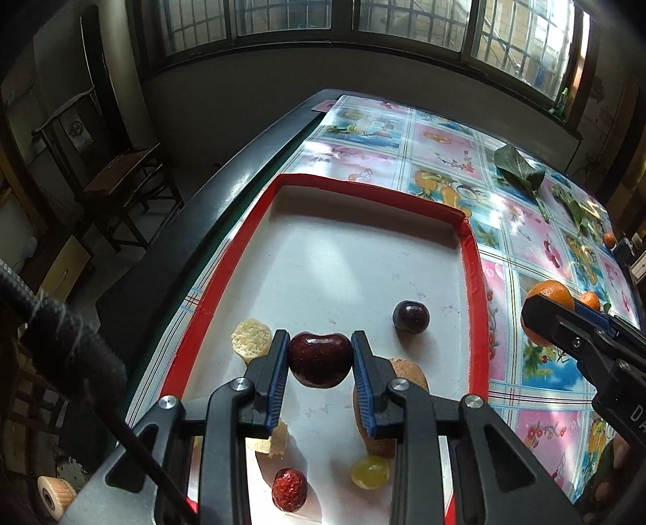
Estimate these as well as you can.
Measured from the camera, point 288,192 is 0.241 metres away.
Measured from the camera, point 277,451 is 0.109 metres away.
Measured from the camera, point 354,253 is 0.213 metres away.
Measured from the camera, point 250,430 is 0.065 metres away.
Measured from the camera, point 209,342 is 0.162 metres away.
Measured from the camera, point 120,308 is 0.175 metres away.
